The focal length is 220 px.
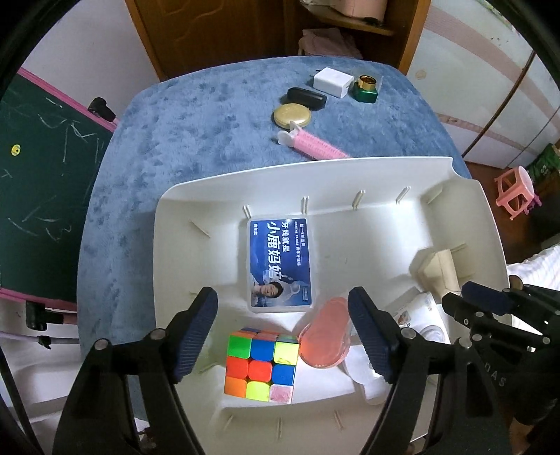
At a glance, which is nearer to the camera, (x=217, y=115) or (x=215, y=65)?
(x=217, y=115)

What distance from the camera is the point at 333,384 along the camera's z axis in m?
0.170

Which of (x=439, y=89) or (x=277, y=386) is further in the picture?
(x=439, y=89)

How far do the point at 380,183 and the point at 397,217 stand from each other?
2.31 inches

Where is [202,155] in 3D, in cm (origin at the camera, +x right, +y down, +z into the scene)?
(-10.6, -10.6, 26.2)

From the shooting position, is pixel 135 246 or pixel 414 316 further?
pixel 135 246

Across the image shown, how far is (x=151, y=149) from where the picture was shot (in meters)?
0.275

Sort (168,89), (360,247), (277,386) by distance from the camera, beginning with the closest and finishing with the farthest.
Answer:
1. (277,386)
2. (360,247)
3. (168,89)

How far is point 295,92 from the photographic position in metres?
0.265

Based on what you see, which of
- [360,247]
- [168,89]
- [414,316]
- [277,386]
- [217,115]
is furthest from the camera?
[168,89]

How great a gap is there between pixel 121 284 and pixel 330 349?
0.249 m

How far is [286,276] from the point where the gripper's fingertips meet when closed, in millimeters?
46

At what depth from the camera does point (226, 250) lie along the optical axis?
218 millimetres

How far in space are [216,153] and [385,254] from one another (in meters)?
0.241

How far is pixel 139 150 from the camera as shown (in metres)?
0.277

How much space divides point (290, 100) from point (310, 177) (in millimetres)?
185

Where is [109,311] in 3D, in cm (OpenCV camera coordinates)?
(-22.2, 10.0, 19.8)

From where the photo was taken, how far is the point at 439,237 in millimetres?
211

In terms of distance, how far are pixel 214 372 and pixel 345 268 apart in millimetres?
170

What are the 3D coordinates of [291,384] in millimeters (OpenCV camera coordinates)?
(8, 111, 130)

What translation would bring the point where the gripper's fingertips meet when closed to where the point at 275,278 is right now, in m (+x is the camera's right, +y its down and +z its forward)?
(-0.004, 0.002, 0.046)

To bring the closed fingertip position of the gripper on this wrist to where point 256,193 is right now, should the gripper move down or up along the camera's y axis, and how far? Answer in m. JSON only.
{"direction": "up", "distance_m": 0.069}

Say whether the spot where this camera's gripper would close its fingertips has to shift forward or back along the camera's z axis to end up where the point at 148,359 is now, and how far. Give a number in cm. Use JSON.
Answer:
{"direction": "back", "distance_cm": 7.5}

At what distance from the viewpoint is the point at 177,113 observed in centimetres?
29.9

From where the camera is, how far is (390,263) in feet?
0.676

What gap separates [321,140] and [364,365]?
9.77 inches

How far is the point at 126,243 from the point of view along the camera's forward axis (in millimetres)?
227
